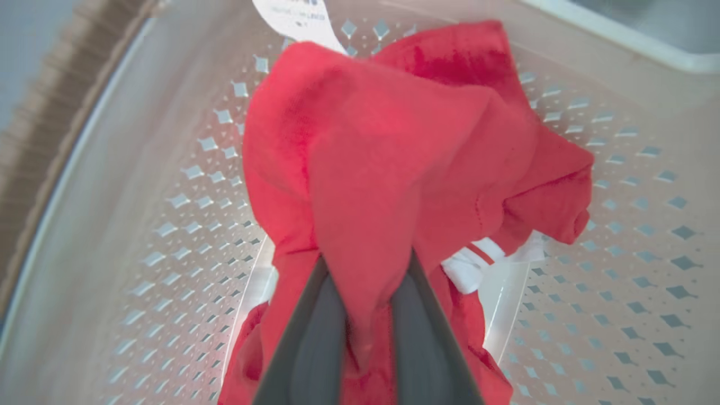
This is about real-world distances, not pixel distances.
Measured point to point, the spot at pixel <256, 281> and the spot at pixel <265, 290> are 1 centimeter apart.
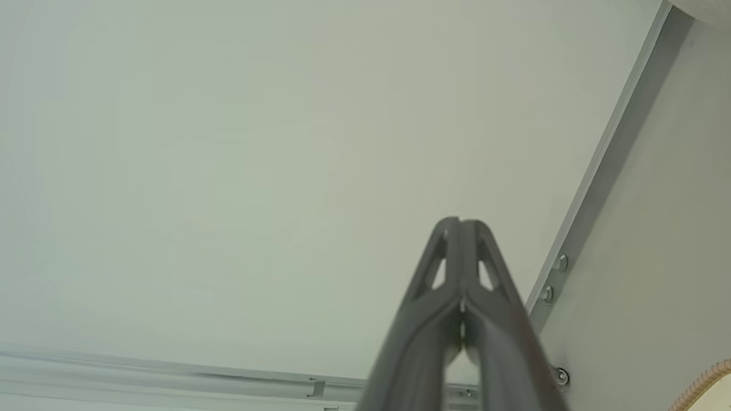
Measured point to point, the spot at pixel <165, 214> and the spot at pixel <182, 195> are 5 centimeters apart.
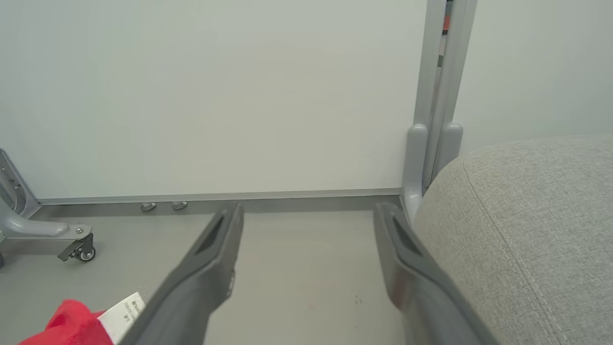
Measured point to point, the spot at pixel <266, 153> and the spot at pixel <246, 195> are 13 centimeters apart.
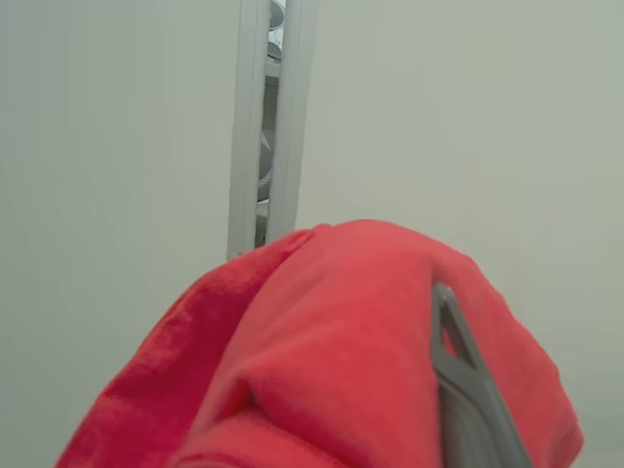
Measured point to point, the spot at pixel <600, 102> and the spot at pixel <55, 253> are 75 centimeters apart.
